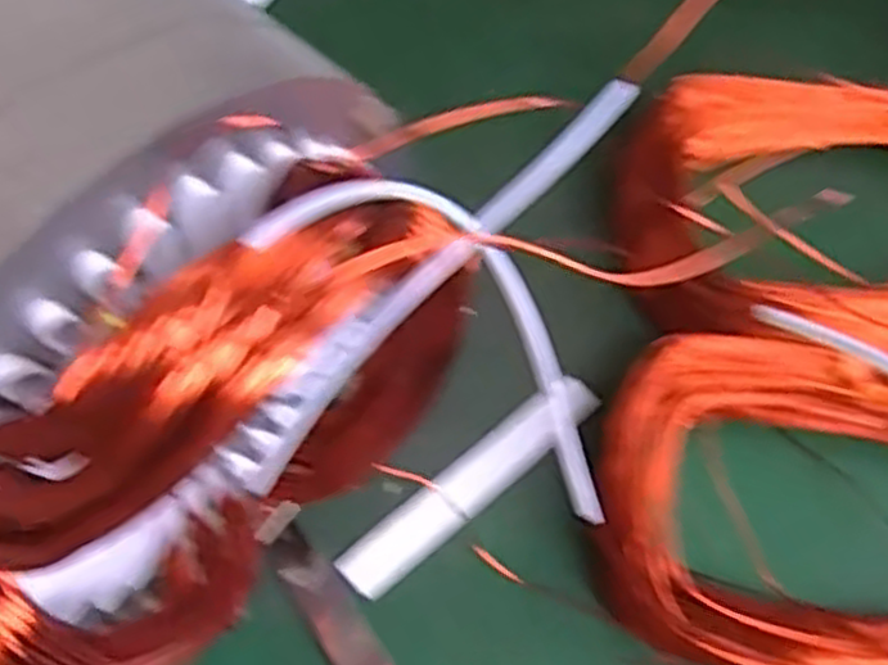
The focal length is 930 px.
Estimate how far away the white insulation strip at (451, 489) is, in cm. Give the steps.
Edges: (361, 596), (597, 402)
Real size ≈ 10.8 cm
Size in pixels = √((597 − 361)² + (596 − 402)²) = 306 px
Distance = focal length × real size ÷ size in pixels = 930 × 10.8 ÷ 306 = 32.8 cm
